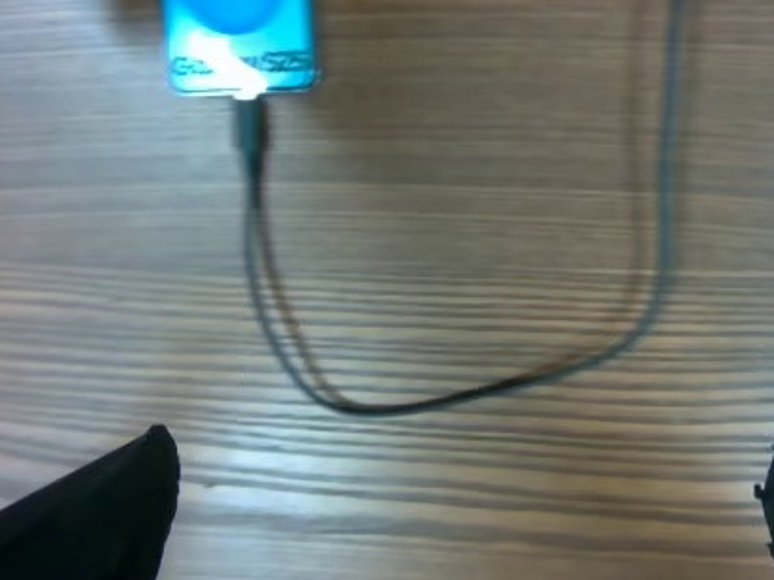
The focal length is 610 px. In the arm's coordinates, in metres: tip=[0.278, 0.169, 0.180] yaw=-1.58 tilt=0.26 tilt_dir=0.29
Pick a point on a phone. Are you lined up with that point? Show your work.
Phone: pixel (238, 6)
Going straight down, the gripper lands at: (506, 244)
Gap right in the picture ≈ -0.119 m
Gap up in the picture ≈ 0.105 m
Picture right, in the arm's axes = (cos(yaw), sin(yaw)) = (cos(-1.58), sin(-1.58)) = (-0.009, -1.000)
Picture up, in the arm's axes = (-sin(yaw), cos(yaw)) = (1.000, -0.009)
Move = gap right × picture right + gap up × picture up = -0.119 × (-0.009, -1.000) + 0.105 × (1.000, -0.009) = (0.106, 0.118) m
Goal = tip + move = (0.278, 0.169) + (0.106, 0.118) = (0.384, 0.287) m
Length of the move = √(0.106² + 0.118²) = 0.159 m
Lined up (within 0.02 m)? 0.159 ≥ 0.02, so no
